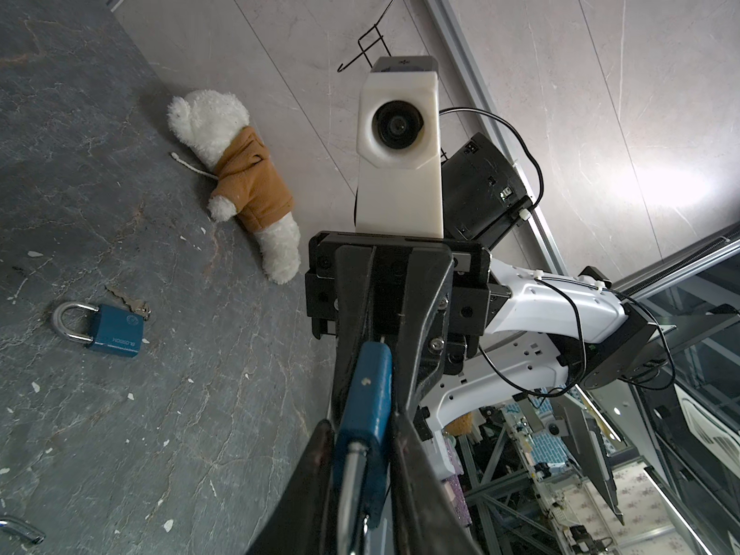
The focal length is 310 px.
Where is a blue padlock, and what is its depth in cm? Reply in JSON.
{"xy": [116, 326], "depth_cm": 26.3}
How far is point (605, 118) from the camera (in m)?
0.598
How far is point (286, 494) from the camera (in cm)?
6.5
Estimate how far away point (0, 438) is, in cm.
18.6
